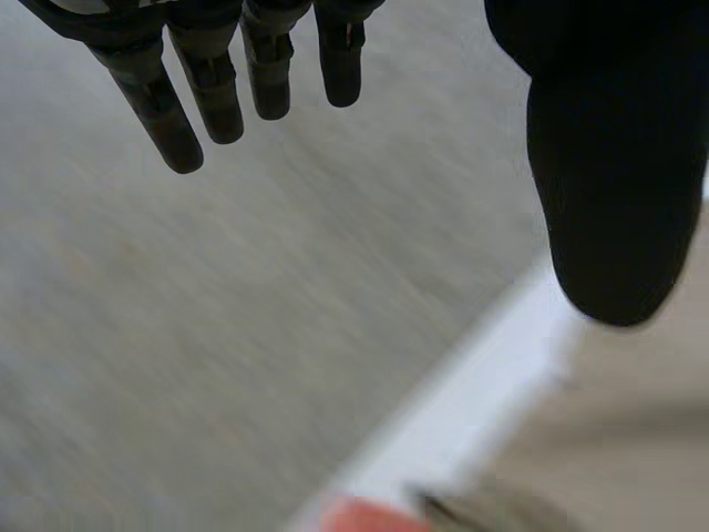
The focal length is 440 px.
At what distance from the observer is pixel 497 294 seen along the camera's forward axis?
667 mm

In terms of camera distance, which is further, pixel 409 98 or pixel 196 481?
pixel 409 98

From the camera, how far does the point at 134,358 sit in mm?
545

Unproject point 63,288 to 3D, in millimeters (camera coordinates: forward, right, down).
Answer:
(533, -361, 23)

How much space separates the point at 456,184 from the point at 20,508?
70.2 centimetres

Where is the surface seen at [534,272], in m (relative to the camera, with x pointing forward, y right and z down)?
(0.685, 0.282, 0.004)

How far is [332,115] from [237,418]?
1.441 feet

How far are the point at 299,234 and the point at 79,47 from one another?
1.219 ft

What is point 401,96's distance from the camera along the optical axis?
65.5cm

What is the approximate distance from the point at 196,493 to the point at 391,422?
27.1cm

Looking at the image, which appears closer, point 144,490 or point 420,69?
point 144,490

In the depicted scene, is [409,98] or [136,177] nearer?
[136,177]

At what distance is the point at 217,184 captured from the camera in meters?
0.584

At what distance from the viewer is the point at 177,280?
1.849 ft

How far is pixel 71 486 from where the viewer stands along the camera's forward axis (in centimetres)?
52.0

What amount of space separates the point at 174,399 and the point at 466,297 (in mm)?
430

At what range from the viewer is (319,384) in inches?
23.44

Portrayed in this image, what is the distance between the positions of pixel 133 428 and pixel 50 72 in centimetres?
46.2

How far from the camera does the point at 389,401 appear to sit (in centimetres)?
61.6

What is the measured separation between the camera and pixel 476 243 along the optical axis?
66.5 cm

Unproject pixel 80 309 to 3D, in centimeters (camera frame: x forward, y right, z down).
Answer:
(53.5, -34.2, 5.0)
